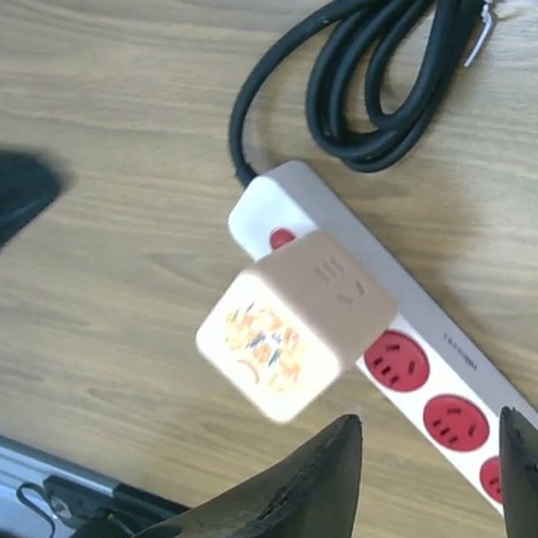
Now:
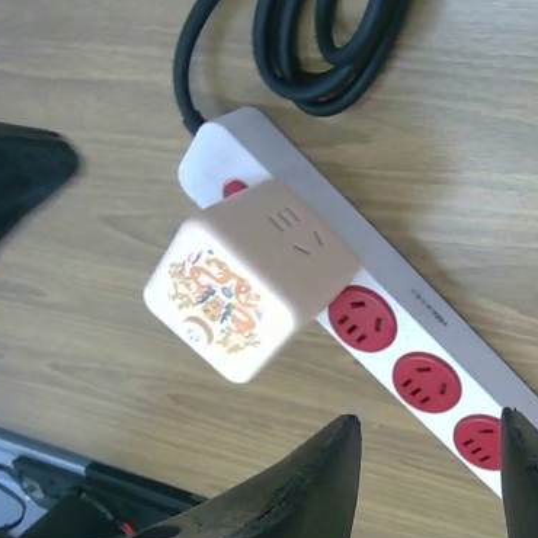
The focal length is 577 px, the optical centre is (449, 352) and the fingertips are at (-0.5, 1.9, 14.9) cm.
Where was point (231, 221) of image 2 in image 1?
[282, 272]
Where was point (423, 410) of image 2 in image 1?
[451, 449]
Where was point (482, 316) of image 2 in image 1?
[510, 361]
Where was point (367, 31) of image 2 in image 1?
[414, 101]
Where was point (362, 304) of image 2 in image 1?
[397, 347]
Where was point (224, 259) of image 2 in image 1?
[275, 308]
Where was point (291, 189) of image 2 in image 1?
[335, 240]
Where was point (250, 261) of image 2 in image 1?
[299, 310]
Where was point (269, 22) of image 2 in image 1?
[322, 86]
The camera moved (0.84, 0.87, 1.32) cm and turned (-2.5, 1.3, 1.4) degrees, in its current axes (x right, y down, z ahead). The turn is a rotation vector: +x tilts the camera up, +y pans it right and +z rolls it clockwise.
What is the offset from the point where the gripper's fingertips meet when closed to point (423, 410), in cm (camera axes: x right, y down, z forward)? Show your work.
Same point in image 1: (451, 449)
Lens distortion: small
Corrected for the turn = (451, 449) rotated by (2.5, -1.3, -1.4) degrees = (440, 423)
Disparity in x = 440 - 423 = 17 px
Pixels from centre = 440 - 449 = -9 px
Depth = (focal length · move right - pixels from centre · move ahead) / disparity = (577 · 0.84 - (-9) · 1.32) / 17 = (484.68 - (-11.88)) / 17 = 496.56 / 17 = 29.2 cm
Right of the camera = (x - centre x) · depth / focal length = (423 - 449) · 29.2 / 577 = -1.3 cm
Down from the camera = (y - centre y) · depth / focal length = (410 - 352) · 29.2 / 577 = 2.9 cm
Offset = (right, down, depth) - fingertips = (-1.3, 2.9, 29.2) - (-0.5, 1.9, 14.9) = (-0.8, 1.0, 14.3) cm
If I closed now, would that point be between the fingertips? no
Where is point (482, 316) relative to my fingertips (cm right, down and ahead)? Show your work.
Same point in image 1: (510, 361)
Lens distortion: small
Corrected for the turn = (510, 361) rotated by (2.5, -1.3, -1.4) degrees = (497, 334)
Disparity in y = 334 - 316 = 18 px
Pixels from centre = 334 - 352 = -18 px
Depth = (focal length · move down - pixels from centre · move ahead) / disparity = (577 · 0.87 - (-18) · 1.32) / 18 = (501.99 - (-23.76)) / 18 = 525.75 / 18 = 29.2 cm
Right of the camera = (x - centre x) · depth / focal length = (482 - 449) · 29.2 / 577 = 1.7 cm
Down from the camera = (y - centre y) · depth / focal length = (316 - 352) · 29.2 / 577 = -1.8 cm
Offset = (right, down, depth) - fingertips = (1.7, -1.8, 29.2) - (-0.5, 1.9, 14.9) = (2.2, -3.7, 14.3) cm
If I closed now, would that point be between the fingertips? no
